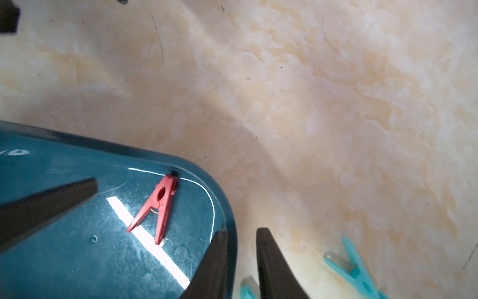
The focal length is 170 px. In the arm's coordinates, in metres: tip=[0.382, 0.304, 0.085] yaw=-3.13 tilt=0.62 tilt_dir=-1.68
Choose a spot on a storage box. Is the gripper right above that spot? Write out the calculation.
Storage box: pixel (64, 245)
Spot straight below the gripper: (238, 216)
Error right in the image ≈ -0.149 m
Error up in the image ≈ -0.019 m
Image right, in the arm's axes = (cos(yaw), sin(yaw)) = (cos(-3.13), sin(-3.13)) = (-1.000, -0.012)
Image up, in the arm's axes = (-sin(yaw), cos(yaw)) = (0.012, -1.000)
Move = error right · image right + error up · image up = -0.149 · (-1.000, -0.012) + (-0.019) · (0.012, -1.000) = (0.149, 0.021) m
New position = tip + move = (0.382, 0.304) + (0.149, 0.021) = (0.531, 0.325) m
Length of the move = √(0.149² + 0.021²) = 0.150 m
Lined up (within 0.02 m)? 0.150 ≥ 0.02, so no
